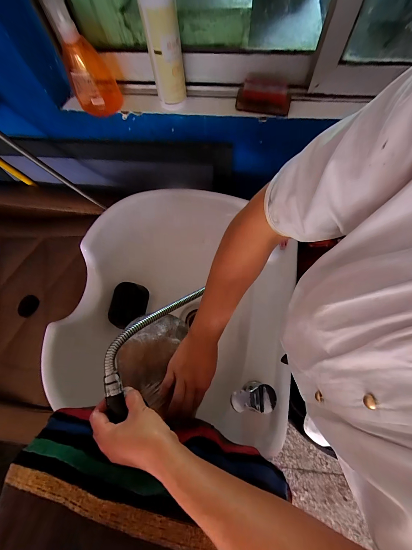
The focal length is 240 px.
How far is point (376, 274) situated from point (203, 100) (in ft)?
1.868

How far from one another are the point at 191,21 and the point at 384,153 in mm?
547

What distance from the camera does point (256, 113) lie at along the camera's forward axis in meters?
0.533

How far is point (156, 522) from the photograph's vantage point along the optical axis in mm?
249

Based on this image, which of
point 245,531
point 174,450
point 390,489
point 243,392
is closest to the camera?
point 390,489

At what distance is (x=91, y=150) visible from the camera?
2.143ft

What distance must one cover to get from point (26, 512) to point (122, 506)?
11.1cm

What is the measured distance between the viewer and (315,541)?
18.6 cm

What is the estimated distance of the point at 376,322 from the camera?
177mm

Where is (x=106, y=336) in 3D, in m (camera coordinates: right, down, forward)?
(-0.246, 0.157, 0.594)

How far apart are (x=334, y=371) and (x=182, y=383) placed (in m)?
0.237

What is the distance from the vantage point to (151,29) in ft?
1.377

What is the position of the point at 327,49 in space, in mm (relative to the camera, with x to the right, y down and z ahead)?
(237, -434, 484)

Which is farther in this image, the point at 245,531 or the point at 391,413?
the point at 245,531

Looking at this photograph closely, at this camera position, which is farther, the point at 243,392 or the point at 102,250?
the point at 102,250

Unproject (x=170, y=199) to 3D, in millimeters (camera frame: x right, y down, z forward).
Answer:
(-91, -193, 640)

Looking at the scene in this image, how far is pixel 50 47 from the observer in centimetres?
52.3

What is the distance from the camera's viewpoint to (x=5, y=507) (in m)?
0.296

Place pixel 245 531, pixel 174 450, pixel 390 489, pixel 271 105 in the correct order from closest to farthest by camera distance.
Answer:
pixel 390 489 < pixel 245 531 < pixel 174 450 < pixel 271 105

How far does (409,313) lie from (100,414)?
335mm

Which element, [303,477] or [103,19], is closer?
[103,19]

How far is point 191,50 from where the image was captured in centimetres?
51.8

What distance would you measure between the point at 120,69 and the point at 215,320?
606mm
